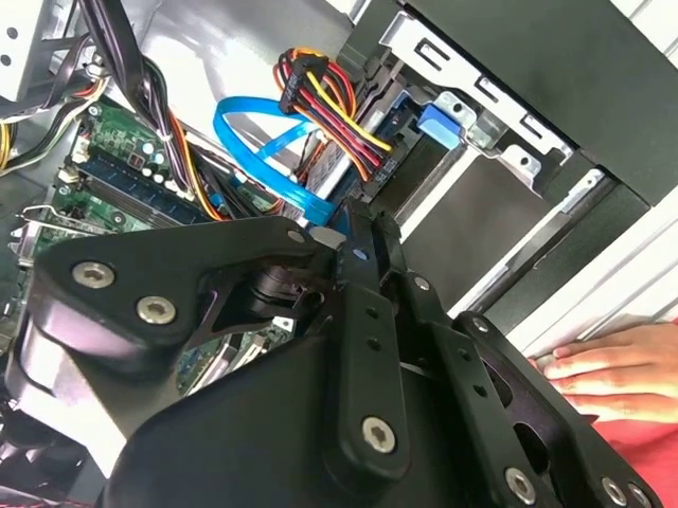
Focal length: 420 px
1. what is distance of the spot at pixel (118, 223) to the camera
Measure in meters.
0.342 meters
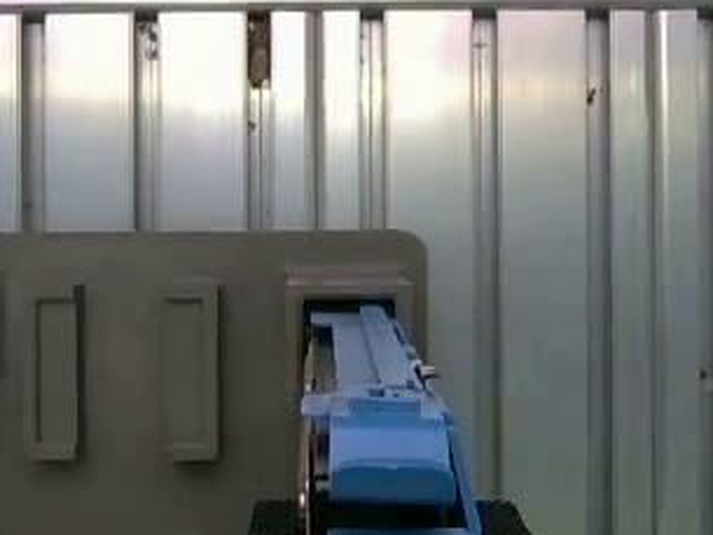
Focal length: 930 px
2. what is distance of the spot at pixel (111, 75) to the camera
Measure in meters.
0.319 meters
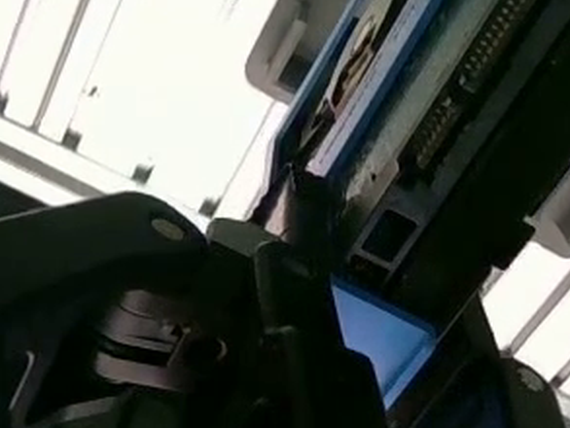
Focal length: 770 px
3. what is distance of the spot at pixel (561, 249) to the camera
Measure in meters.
0.414 meters
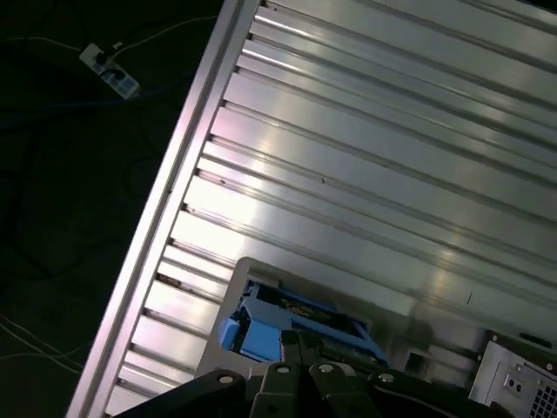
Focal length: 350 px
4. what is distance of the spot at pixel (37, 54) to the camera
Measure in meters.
1.210 meters
